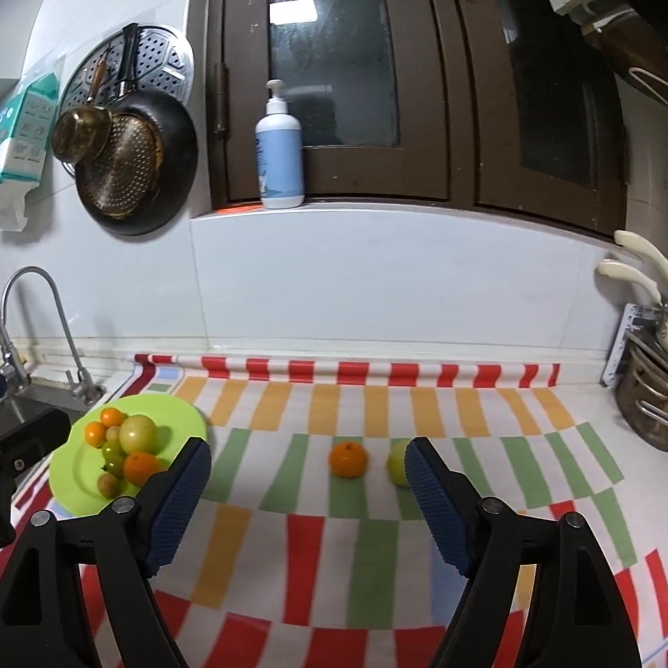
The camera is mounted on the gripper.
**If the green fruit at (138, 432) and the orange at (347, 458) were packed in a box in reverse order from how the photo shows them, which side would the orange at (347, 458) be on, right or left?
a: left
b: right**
a

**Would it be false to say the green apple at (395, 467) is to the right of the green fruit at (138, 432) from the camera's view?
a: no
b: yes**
a

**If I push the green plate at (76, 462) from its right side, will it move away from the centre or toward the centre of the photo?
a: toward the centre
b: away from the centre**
b

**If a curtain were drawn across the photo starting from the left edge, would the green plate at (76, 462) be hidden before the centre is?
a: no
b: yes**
b

